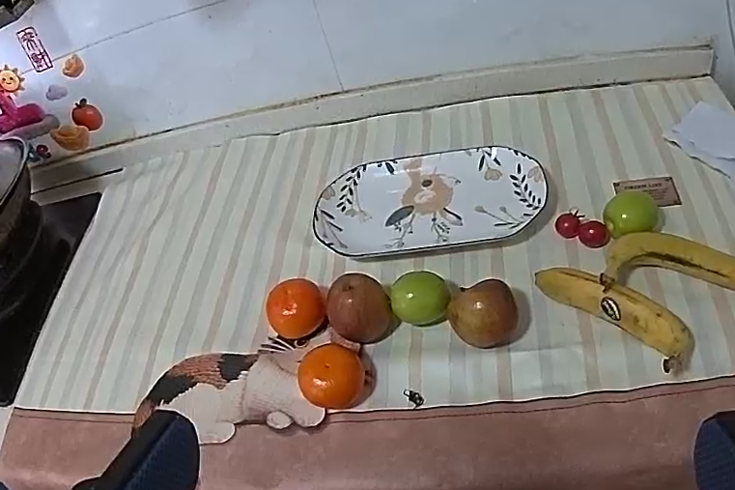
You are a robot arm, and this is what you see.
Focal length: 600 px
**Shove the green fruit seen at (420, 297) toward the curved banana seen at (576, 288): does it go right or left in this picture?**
right

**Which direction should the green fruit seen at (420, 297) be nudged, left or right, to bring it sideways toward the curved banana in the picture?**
right

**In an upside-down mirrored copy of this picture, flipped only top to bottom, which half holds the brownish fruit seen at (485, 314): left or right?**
right

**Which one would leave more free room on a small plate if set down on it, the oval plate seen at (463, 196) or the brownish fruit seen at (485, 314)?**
the brownish fruit

